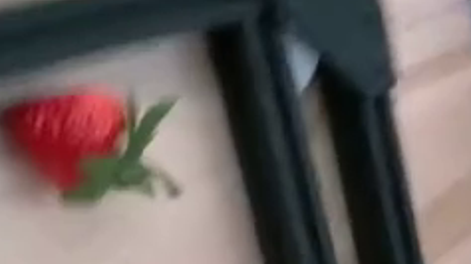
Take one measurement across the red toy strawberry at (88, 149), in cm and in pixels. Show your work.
True size ≈ 3.1 cm
Opposite edges: (86, 88), (91, 201)
Apparent size = √((91 − 86)² + (201 − 88)²) = 113 px
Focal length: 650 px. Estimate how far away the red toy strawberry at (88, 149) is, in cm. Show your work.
Depth = focal length × true size / apparent size = 650 × 3.1 / 113 = 17.8 cm
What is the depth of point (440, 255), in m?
0.325
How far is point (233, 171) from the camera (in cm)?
24.2
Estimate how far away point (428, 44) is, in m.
0.314
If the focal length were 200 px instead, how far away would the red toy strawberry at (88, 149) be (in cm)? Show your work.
Depth = focal length × true size / apparent size = 200 × 3.1 / 113 = 5.5 cm
